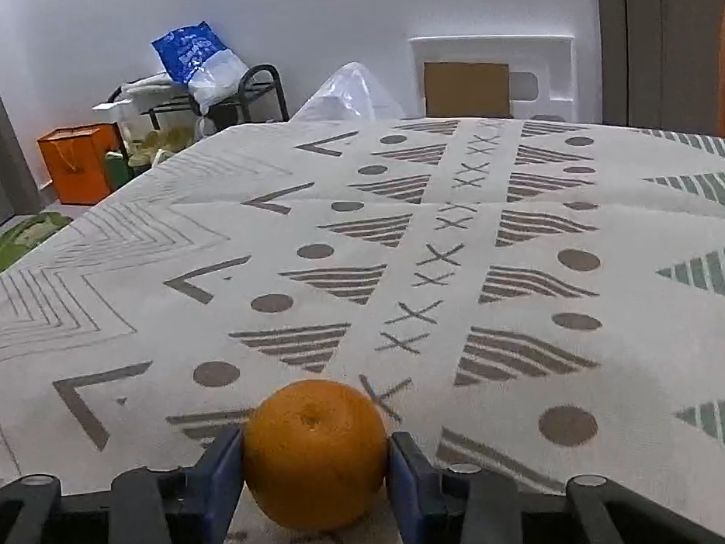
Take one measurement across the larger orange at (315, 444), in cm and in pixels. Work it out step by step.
Real span ≈ 3.6 cm
Edges: (315, 379), (315, 531)
Span in the image = 531 - 379 = 152 px
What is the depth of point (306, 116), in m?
1.569
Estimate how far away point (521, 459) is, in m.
0.161
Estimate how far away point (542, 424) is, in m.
0.168
